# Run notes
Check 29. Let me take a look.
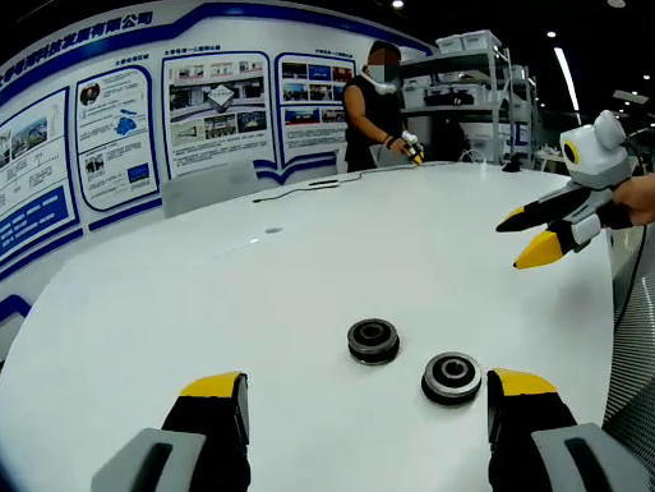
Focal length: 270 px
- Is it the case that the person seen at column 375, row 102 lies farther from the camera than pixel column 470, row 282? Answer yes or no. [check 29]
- Yes
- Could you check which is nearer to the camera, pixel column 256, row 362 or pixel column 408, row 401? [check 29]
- Pixel column 408, row 401
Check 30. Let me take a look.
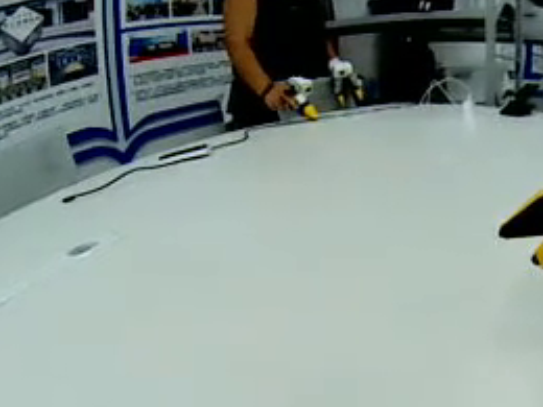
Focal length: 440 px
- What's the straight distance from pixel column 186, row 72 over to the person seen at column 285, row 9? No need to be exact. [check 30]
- 1118 mm
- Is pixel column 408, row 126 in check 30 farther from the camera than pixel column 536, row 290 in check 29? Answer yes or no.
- Yes
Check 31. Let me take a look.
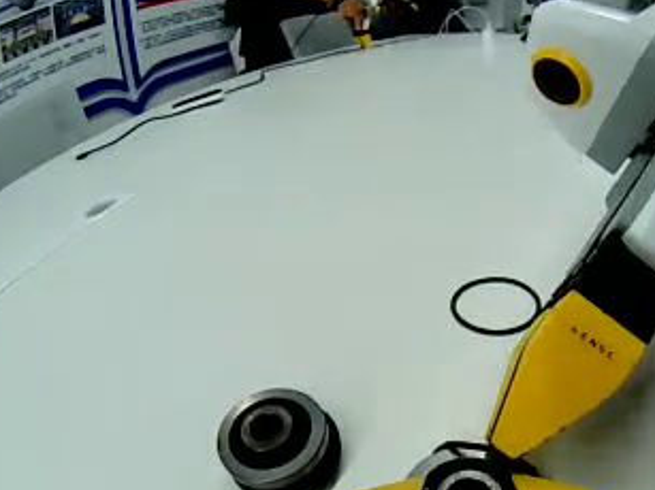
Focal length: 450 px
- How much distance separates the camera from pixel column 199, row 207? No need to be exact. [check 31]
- 392 mm
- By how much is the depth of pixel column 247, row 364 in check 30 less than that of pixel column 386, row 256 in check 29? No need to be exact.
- 167 mm
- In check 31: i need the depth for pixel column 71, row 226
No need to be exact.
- 440 mm
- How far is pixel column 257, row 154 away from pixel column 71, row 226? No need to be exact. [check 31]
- 225 mm
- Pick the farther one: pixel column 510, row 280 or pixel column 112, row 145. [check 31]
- Pixel column 112, row 145
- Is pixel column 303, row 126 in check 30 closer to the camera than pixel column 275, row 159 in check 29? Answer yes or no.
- Yes
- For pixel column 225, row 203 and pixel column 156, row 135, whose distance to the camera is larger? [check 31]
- Pixel column 156, row 135
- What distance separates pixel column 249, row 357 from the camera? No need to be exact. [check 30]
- 230 mm
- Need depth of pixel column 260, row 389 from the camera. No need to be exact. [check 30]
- 202 mm
